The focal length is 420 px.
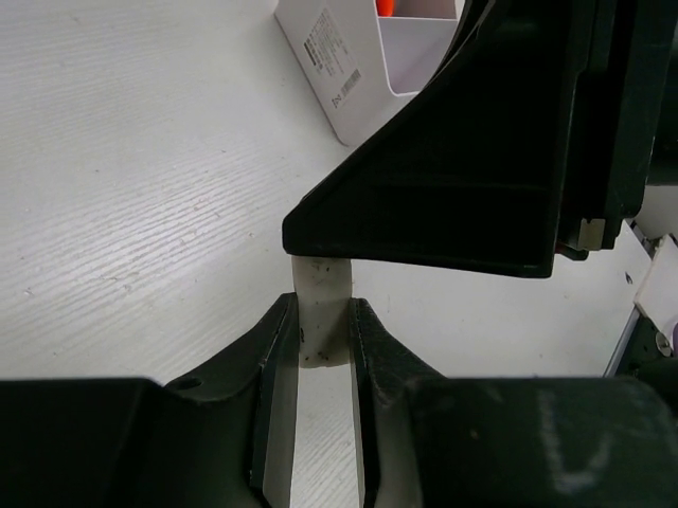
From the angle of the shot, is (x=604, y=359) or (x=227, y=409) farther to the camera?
(x=604, y=359)

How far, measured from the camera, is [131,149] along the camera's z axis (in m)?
0.258

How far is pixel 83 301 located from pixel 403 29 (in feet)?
0.917

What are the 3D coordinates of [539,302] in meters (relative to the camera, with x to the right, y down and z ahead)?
(0.199, 0.042, 0.415)

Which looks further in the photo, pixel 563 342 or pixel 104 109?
pixel 563 342

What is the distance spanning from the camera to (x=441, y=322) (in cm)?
34.0

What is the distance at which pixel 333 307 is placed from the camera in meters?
0.146

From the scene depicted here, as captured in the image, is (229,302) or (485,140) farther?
(229,302)

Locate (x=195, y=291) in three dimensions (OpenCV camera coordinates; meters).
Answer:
(-0.088, 0.019, 0.250)

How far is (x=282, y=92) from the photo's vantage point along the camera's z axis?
33.6 cm

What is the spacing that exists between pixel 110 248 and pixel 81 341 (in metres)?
0.053

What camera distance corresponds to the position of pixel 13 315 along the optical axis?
202 mm

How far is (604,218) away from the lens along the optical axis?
11.1 centimetres

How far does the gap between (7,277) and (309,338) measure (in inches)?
6.63

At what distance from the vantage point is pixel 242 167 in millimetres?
294

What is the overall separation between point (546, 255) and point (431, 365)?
0.743ft

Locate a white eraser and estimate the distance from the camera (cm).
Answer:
(321,277), 14.5 cm

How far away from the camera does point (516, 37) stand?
0.104 meters
